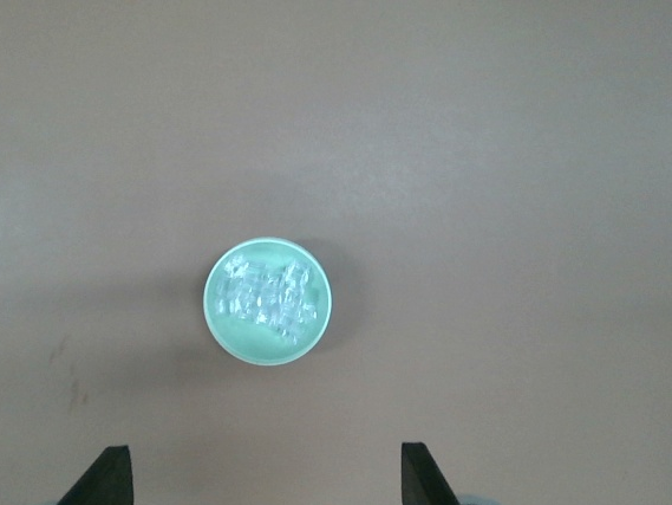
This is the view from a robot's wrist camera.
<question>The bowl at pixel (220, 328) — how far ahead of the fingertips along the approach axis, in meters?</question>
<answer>0.335 meters.</answer>
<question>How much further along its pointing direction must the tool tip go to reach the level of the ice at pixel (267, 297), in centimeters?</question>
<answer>Still 35.0 centimeters.</answer>
